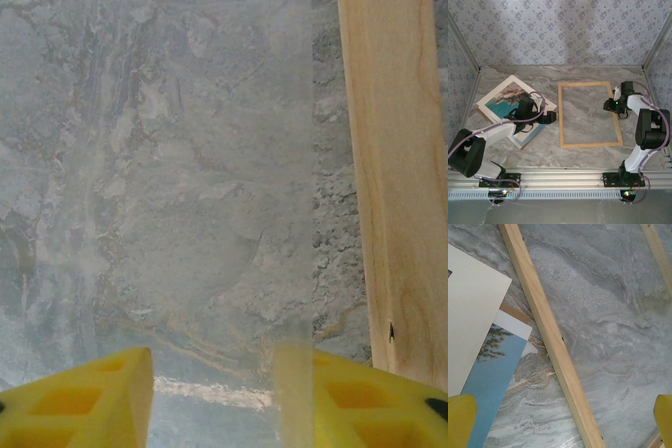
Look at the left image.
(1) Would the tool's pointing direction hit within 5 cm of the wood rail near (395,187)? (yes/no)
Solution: no
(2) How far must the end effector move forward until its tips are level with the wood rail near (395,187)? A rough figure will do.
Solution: That'd be 2 cm.
